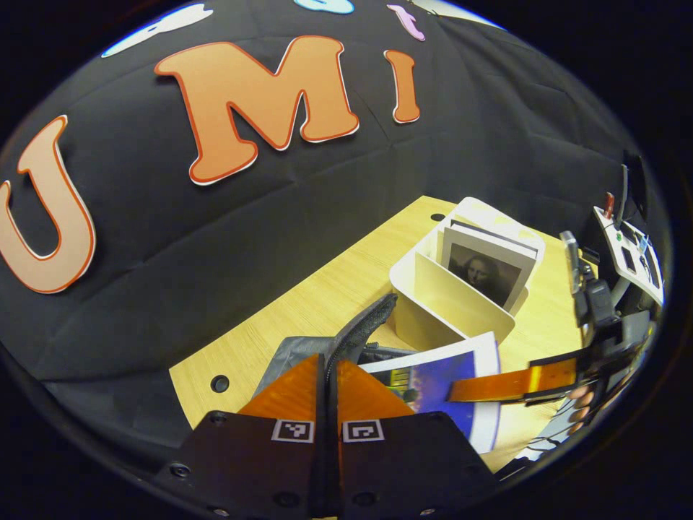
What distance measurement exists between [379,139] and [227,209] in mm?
438

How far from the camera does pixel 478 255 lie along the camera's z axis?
0.332m

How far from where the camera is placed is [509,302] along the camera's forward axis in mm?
324

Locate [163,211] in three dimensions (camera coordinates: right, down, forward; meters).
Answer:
(-0.283, -0.089, 0.270)

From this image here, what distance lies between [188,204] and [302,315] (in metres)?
0.396

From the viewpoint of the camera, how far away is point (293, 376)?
10.5 centimetres

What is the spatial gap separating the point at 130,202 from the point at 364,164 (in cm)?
53.2

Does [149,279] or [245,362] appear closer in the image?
[149,279]

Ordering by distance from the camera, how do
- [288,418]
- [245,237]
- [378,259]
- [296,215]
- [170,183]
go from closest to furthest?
1. [288,418]
2. [170,183]
3. [245,237]
4. [296,215]
5. [378,259]

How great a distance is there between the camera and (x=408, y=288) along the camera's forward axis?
1.469ft

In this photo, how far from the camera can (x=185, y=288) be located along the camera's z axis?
373 mm

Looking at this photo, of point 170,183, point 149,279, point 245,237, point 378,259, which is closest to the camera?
point 170,183

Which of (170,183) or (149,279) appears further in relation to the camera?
(149,279)

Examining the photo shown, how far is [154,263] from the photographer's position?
0.977ft

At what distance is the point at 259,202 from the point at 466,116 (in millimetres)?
947

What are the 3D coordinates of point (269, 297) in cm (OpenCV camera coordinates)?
(-20.2, 11.2, 57.8)

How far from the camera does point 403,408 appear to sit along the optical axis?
0.078 m

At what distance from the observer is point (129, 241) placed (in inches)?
9.61

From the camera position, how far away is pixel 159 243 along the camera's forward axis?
291mm

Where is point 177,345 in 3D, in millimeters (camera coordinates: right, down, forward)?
(-413, 243, 421)

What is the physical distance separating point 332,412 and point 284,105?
18.03 inches

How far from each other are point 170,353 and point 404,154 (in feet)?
3.102

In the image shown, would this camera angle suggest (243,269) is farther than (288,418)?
Yes
